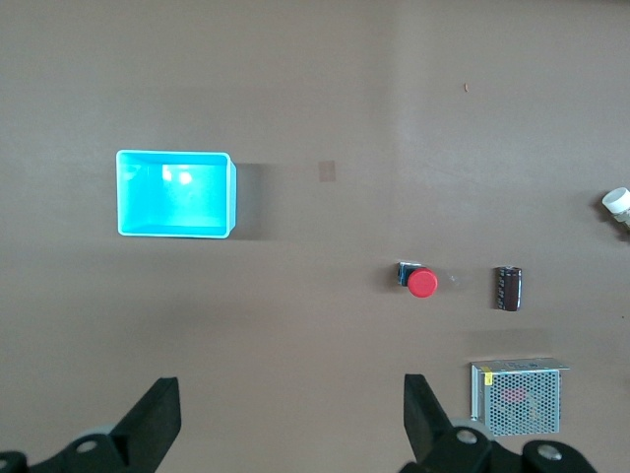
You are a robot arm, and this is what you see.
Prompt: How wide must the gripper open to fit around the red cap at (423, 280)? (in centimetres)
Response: 3.8

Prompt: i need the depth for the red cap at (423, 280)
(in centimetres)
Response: 49.1

